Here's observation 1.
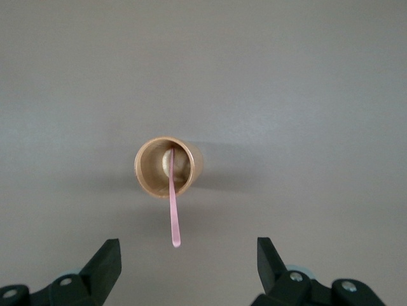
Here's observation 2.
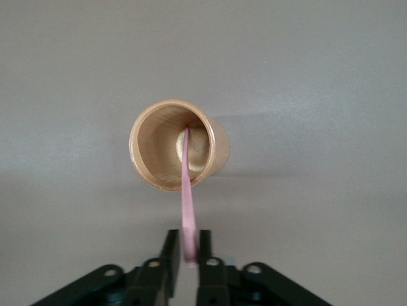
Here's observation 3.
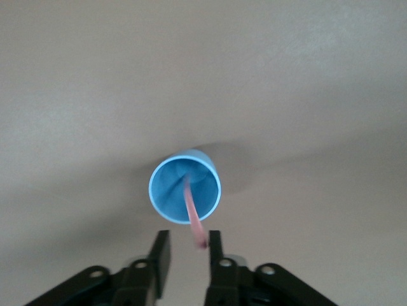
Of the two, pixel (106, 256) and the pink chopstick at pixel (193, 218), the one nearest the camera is the pink chopstick at pixel (193, 218).
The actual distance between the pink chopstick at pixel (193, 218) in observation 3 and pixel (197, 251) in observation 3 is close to 20.8 cm.
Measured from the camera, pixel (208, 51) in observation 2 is 33.5 cm away.
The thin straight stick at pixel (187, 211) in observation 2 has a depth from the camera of 18.1 cm.
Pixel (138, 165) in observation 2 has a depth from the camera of 23.8 cm.
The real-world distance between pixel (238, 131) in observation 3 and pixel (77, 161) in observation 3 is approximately 25.3 cm.
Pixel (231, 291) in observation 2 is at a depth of 10.3 cm.
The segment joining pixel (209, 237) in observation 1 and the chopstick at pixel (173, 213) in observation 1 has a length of 17.7 cm.
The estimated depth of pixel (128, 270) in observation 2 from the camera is 36.7 cm.
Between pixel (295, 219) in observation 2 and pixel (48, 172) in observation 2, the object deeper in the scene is pixel (48, 172) in observation 2.
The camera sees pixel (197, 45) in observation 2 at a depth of 33.8 cm.
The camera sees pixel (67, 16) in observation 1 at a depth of 45.3 cm.
